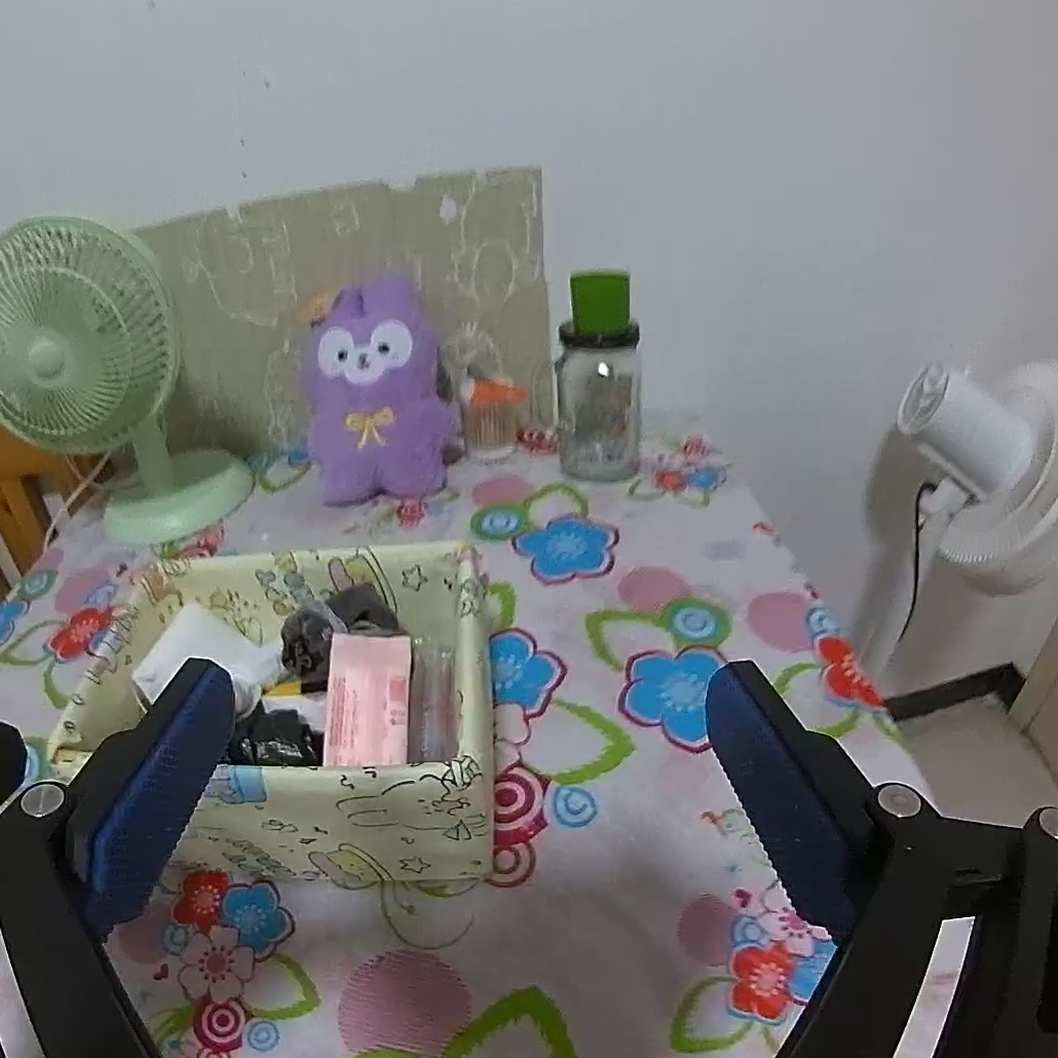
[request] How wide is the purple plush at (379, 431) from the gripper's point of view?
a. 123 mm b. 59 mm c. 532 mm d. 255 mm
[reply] a.
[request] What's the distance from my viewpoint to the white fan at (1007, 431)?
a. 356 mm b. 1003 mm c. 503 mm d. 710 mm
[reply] c.
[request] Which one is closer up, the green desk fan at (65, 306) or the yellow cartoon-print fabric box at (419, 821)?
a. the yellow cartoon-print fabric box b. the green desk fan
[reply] a.
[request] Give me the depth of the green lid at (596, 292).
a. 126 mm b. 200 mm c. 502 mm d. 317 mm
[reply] c.
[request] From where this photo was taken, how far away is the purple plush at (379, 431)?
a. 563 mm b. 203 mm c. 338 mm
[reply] a.
